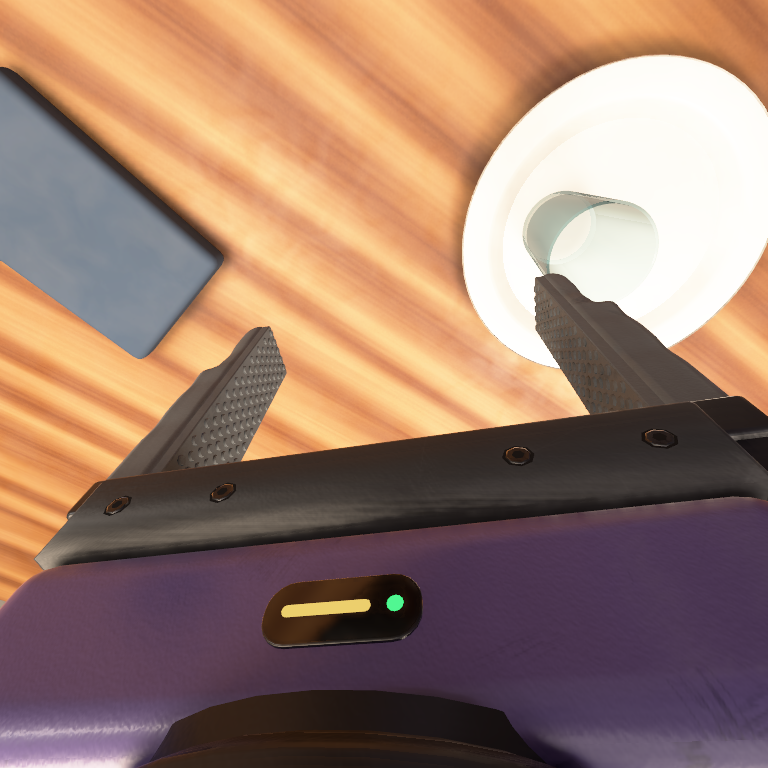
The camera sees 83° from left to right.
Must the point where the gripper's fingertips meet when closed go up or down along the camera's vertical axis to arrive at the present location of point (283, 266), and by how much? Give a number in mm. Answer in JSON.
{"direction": "up", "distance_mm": 83}

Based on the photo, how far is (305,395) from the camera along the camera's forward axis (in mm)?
459

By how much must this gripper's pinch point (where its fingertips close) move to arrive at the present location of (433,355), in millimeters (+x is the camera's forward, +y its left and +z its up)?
(243, -42, 4)

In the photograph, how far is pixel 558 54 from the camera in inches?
11.91

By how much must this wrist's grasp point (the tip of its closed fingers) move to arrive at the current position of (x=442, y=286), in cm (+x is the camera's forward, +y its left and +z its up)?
(20.7, -4.6, 6.5)

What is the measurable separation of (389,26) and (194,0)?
137mm

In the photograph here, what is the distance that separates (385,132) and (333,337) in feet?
0.595

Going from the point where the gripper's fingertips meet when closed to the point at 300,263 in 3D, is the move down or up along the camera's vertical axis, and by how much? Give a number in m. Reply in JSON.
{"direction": "up", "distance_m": 0.085}

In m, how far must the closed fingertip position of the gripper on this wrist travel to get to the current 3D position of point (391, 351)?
0.243

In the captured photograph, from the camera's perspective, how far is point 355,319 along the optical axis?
41.2 centimetres

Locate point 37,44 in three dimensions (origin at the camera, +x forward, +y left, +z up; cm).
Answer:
(31.6, 25.5, 25.0)

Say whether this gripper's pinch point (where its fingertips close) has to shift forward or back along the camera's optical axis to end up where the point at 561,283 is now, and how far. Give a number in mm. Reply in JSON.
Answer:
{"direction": "back", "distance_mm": 28}

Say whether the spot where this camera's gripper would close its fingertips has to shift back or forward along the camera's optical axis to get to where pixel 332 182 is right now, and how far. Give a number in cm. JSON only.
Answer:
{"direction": "forward", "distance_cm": 16.8}

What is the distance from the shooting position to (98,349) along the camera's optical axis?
444 mm

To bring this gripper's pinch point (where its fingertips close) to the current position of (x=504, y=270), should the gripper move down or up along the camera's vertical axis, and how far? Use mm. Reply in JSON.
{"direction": "up", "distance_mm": 75}

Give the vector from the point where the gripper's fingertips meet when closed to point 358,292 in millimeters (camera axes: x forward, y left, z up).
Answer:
(214, 31, 61)

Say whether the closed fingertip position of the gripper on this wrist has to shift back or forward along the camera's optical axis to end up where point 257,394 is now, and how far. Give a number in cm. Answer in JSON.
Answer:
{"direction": "back", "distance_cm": 2.0}

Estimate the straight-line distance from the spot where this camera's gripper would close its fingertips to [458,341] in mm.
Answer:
243

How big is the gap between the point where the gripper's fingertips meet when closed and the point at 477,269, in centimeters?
20.8

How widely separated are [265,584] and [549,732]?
0.035 m
